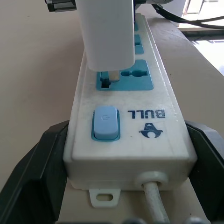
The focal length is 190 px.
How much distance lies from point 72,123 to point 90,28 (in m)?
0.044

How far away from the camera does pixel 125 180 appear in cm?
8.8

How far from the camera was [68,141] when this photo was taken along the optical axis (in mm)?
82

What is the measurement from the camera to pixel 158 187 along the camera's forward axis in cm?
8.5

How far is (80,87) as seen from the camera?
0.111 meters

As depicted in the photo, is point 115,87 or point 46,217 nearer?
point 46,217

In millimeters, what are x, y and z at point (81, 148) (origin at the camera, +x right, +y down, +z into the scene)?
(-13, 16, 78)

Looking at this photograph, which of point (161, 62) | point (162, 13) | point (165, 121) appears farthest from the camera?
point (162, 13)

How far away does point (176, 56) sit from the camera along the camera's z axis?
211mm

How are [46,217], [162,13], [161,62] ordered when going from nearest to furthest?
[46,217], [161,62], [162,13]

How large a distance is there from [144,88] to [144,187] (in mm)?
53

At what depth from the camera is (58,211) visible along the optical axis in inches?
2.82

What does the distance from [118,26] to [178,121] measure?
5.1cm

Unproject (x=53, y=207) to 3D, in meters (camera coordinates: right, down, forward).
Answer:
(-0.021, 0.035, 0.065)

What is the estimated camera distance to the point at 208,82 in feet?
0.576

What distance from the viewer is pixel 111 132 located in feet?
0.268

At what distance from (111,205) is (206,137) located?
0.058 metres

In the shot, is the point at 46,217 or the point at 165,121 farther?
the point at 165,121

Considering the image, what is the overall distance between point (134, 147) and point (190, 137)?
2.6cm

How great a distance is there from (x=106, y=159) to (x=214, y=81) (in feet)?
0.491

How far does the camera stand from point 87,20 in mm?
70

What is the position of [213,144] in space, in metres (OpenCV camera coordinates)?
(0.038, 0.012, 0.070)
